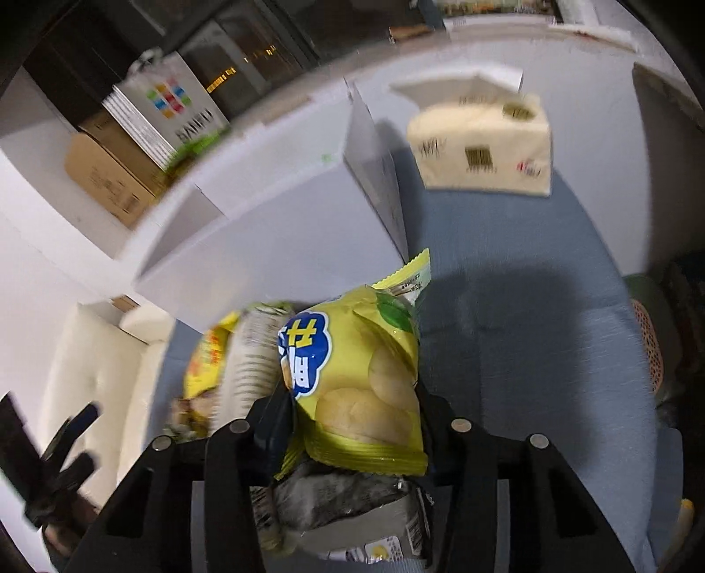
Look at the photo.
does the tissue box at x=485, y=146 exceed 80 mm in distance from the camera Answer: Yes.
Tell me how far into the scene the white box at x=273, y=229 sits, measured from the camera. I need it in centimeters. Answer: About 17.6 cm.
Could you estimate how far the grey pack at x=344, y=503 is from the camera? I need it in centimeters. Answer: It's about 10.5 cm away.
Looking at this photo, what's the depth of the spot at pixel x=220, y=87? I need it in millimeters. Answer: Close to 658 mm.
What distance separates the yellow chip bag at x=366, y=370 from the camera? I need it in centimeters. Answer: Roughly 8.3 cm from the viewpoint.
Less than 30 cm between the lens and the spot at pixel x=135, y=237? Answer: No.
